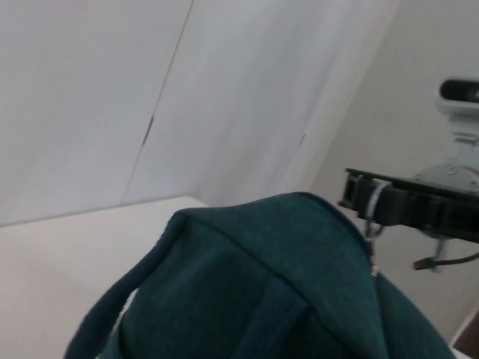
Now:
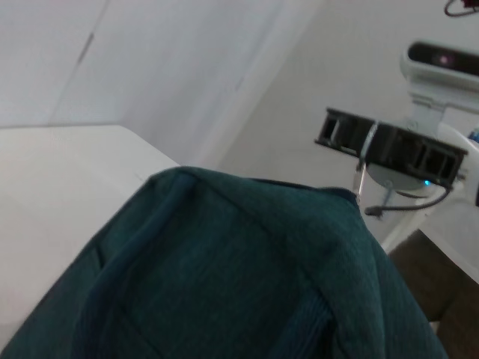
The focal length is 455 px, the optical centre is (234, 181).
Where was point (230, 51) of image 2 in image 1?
[287, 110]
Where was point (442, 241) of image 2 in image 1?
out of view
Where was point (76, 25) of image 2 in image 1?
[137, 112]
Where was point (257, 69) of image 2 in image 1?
[318, 122]
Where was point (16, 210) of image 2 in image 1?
[92, 288]
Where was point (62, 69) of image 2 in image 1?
[129, 153]
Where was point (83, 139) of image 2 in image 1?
[154, 213]
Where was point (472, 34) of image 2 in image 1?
out of view
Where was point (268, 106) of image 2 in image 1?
[336, 156]
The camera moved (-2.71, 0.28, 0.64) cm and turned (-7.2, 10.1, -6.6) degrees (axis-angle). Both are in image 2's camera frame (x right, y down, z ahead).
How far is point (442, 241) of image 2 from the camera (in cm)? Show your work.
Match in image 1: out of view, so can't triangulate
Depth by eye: about 94.9 cm
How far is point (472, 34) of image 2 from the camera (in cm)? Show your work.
Match in image 1: out of view, so can't triangulate
Depth by eye: about 150.9 cm
